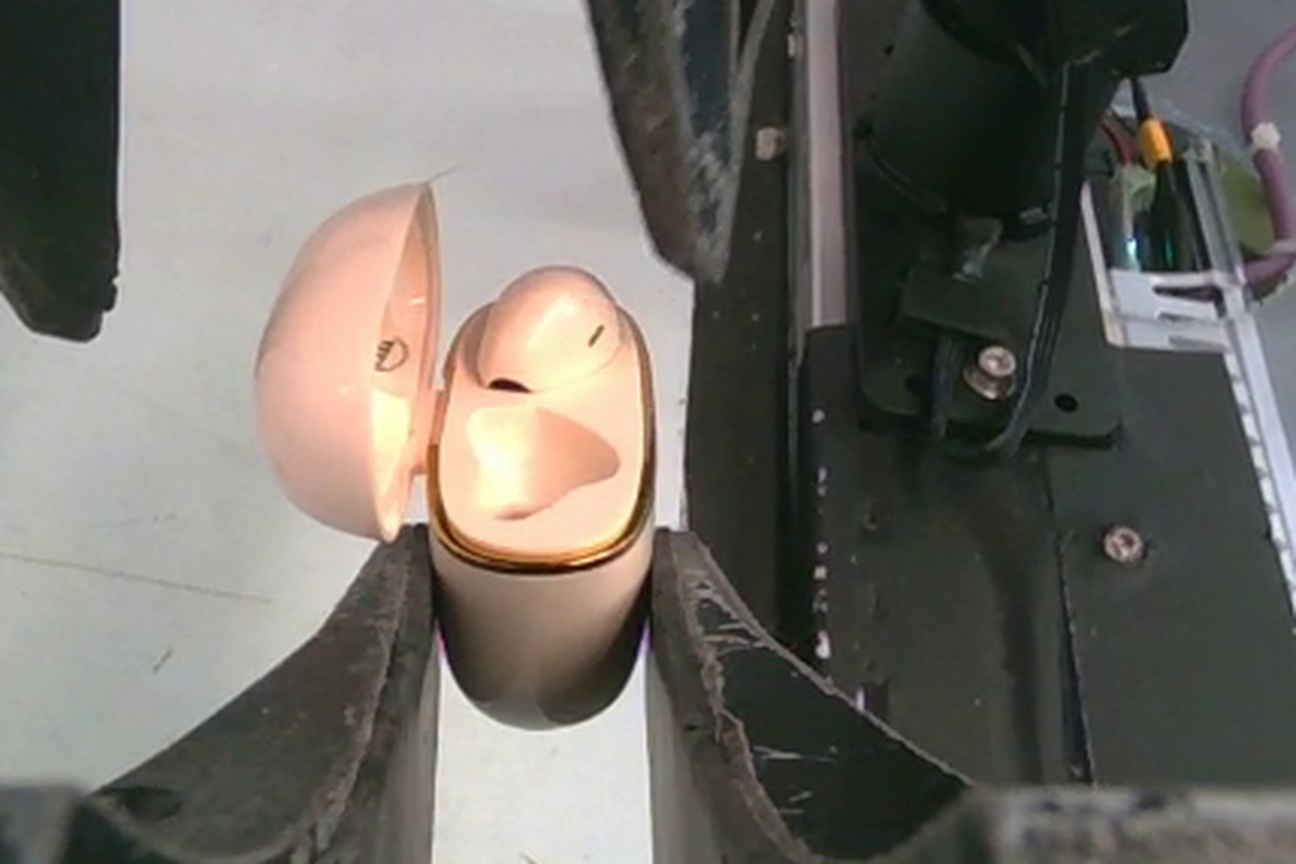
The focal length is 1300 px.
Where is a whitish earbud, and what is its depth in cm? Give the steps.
Location: (545, 336)
Edge pixels: (481, 329), (620, 329)
Apparent size = 620 - 481 = 139 px
True size ≈ 1.5 cm
Depth = focal length · true size / apparent size = 1300 · 1.5 / 139 = 14.0 cm
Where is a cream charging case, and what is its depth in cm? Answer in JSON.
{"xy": [527, 448], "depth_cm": 13.1}
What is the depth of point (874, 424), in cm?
34.1
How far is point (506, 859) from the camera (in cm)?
27.1
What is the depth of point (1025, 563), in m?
0.319
